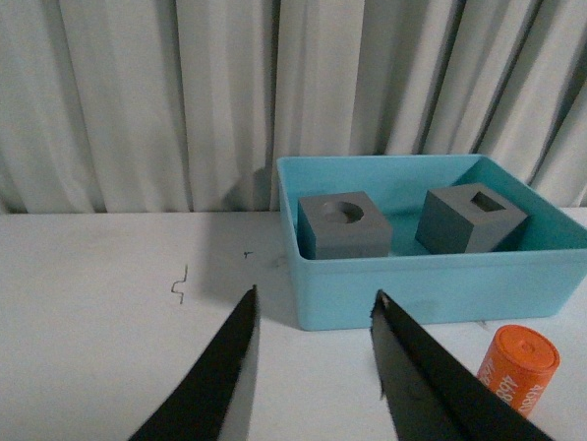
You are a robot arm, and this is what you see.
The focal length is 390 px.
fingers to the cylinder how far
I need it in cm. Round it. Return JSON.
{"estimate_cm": 28}
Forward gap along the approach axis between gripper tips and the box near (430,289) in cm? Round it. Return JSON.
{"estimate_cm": 23}
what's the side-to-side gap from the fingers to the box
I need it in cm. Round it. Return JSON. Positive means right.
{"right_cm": 15}
